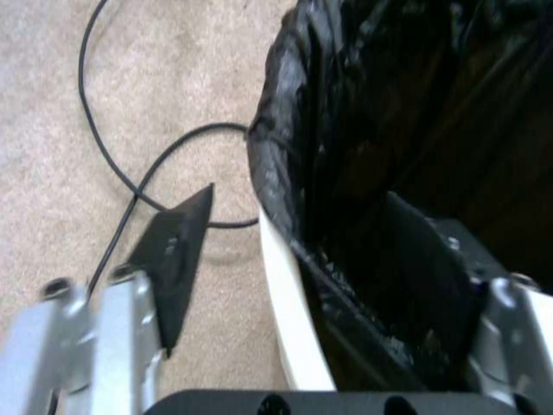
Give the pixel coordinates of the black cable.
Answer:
[114, 167]

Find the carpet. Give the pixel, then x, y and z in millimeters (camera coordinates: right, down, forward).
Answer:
(233,276), at (-54, 66, 357)

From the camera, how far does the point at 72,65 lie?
44.7cm

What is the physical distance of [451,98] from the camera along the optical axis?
0.20 m

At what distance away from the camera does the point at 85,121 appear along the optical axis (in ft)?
1.35

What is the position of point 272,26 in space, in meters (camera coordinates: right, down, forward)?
(-0.007, -0.246, 0.510)

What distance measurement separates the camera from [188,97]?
1.450 ft

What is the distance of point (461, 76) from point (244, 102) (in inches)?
12.50

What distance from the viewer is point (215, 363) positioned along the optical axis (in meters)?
0.32

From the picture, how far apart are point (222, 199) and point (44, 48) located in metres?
0.36

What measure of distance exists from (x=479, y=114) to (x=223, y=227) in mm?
285

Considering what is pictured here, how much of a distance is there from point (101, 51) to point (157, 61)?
0.310 ft

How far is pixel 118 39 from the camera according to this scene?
18.68 inches

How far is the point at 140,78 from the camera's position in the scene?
44.8cm

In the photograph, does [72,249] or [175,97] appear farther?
[175,97]

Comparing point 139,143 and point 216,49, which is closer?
point 139,143

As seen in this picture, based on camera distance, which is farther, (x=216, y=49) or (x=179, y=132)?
(x=216, y=49)

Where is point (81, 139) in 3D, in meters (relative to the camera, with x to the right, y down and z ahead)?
(-0.281, -0.074, 0.401)

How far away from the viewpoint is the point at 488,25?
173mm
